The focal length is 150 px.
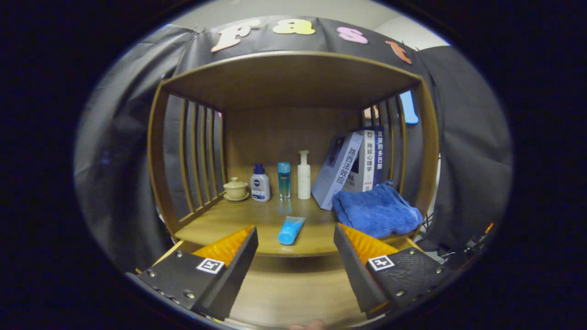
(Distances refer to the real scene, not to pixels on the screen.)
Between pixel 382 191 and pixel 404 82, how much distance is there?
32.3 cm

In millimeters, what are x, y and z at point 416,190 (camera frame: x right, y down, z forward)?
(254, 48, 239)

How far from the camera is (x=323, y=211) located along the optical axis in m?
0.382

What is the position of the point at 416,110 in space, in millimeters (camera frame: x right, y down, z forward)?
(632, -367, 536)

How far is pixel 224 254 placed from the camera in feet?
0.282

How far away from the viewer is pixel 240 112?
0.488 metres

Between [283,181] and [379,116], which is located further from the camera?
[283,181]

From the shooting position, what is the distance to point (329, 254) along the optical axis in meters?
0.215

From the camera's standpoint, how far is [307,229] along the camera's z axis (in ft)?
0.965

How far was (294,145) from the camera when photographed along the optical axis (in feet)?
1.687

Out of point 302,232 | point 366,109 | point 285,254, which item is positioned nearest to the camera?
point 285,254

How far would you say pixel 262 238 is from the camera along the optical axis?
10.30 inches

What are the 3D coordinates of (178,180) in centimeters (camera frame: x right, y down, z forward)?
(-51.6, 4.8, 50.8)

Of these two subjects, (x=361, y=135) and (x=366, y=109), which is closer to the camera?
(x=361, y=135)

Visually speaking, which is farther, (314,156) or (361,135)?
(314,156)

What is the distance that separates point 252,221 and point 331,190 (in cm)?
21.5

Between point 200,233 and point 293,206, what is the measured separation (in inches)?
10.46

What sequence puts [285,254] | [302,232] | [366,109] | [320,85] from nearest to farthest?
1. [285,254]
2. [302,232]
3. [320,85]
4. [366,109]

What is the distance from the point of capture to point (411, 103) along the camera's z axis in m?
0.526

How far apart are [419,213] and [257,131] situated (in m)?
0.543

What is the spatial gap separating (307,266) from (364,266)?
0.269 metres

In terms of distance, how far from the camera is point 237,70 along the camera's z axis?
238mm

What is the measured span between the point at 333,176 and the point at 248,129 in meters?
0.349
